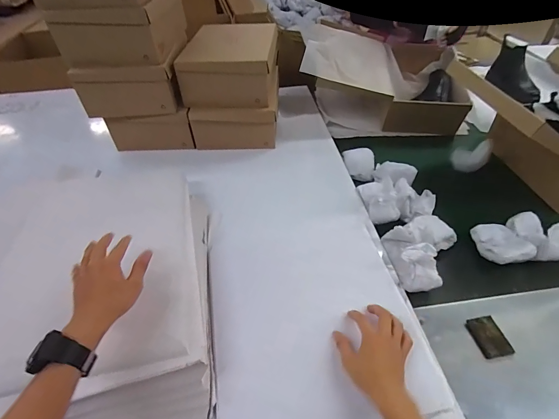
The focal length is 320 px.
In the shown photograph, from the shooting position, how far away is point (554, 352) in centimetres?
56.7

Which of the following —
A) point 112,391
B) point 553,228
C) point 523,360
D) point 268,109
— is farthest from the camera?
point 268,109

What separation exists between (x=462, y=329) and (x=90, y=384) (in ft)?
2.05

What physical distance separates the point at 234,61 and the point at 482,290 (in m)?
0.81

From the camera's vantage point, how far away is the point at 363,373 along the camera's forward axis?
0.48 m

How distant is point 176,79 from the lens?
87.9cm

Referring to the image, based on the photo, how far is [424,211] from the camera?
2.686 feet

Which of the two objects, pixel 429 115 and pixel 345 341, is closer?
pixel 345 341

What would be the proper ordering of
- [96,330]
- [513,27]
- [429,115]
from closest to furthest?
1. [96,330]
2. [429,115]
3. [513,27]

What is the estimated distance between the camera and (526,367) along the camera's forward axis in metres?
0.56

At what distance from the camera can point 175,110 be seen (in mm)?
936

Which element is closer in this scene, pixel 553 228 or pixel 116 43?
pixel 553 228

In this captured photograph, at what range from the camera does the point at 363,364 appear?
489 mm

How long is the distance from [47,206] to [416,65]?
51.35 inches

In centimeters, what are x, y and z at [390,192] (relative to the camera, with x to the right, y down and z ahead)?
(26.6, -4.1, 76.8)

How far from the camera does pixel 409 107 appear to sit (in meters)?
1.06

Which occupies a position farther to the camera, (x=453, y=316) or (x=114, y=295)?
(x=453, y=316)

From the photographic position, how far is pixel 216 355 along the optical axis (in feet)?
1.81

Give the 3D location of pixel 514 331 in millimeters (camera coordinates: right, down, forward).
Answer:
(436, 226, 593)

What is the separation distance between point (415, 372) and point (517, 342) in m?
0.22

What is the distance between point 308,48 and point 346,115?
0.31 metres

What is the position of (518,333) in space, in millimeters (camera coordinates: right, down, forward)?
(440, 229, 589)

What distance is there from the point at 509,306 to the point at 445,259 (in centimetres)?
16.6
